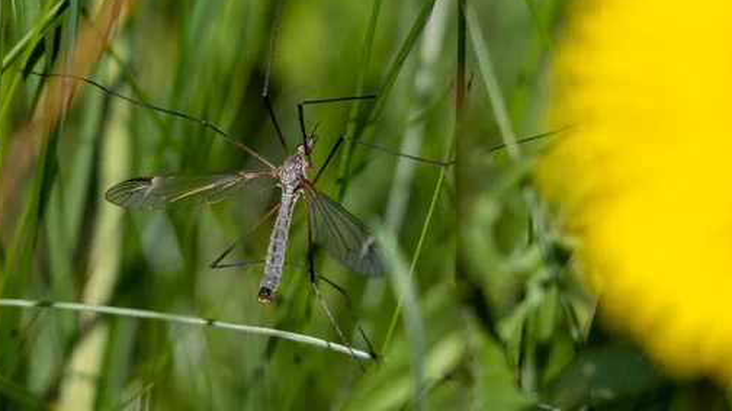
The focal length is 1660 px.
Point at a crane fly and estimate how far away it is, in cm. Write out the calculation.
Pixel: (294, 189)
Edges: (114, 186), (375, 238)
Size in the image = sqrt((375 - 114)**2 + (238 - 186)**2) = 266 px
True size ~ 2.9 cm
Depth = focal length * true size / size in the image = 1660 * 2.9 / 266 = 18.1 cm
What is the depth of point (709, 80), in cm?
14.7
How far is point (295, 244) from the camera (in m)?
0.184
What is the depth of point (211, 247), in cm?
20.3
